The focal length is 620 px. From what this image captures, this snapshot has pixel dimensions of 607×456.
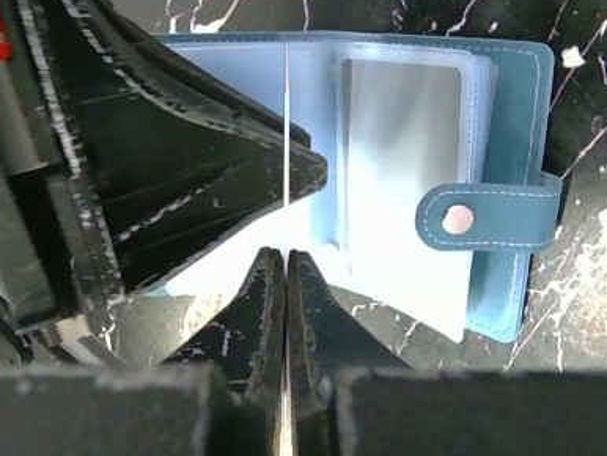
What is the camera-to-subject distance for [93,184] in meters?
0.161

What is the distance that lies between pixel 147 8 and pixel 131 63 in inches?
6.12

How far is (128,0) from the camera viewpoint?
11.12 inches

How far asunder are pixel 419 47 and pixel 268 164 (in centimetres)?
5.9

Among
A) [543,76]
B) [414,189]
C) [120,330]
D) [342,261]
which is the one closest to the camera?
[543,76]

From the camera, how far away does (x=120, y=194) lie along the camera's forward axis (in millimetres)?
169

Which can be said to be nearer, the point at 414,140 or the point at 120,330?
the point at 414,140

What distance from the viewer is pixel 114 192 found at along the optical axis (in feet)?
0.550

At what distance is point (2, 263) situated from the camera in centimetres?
14.1

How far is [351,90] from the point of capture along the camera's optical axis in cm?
21.0

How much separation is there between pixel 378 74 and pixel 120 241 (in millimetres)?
98

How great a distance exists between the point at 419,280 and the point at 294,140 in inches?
2.50

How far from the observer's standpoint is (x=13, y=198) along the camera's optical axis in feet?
0.435

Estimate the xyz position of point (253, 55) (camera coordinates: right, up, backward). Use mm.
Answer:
(-17, 60, -210)

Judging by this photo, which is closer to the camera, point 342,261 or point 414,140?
point 414,140

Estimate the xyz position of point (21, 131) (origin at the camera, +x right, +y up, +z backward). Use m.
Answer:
(-0.061, 0.021, -0.130)

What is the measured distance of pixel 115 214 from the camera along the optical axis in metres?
0.167

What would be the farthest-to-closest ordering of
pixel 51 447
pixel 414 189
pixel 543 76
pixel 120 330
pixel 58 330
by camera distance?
1. pixel 120 330
2. pixel 414 189
3. pixel 543 76
4. pixel 58 330
5. pixel 51 447

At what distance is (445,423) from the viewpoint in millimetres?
34

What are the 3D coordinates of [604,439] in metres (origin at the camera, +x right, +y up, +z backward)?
(0.016, -0.011, -0.033)

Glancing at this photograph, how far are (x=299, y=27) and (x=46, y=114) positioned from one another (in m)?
0.129

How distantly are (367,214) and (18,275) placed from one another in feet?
0.404
